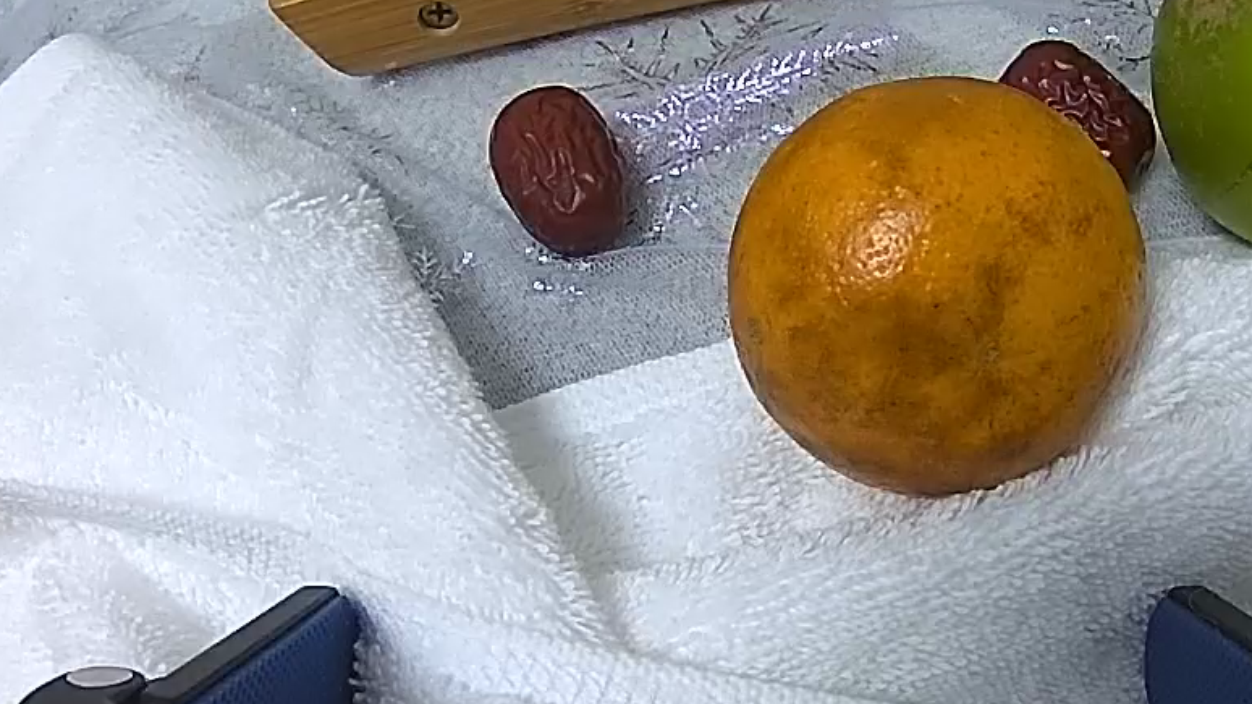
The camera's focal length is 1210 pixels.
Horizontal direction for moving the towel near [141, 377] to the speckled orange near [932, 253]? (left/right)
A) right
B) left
A) right

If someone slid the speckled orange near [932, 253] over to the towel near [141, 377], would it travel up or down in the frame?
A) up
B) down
B) down

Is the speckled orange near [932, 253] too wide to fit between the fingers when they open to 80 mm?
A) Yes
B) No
B) No

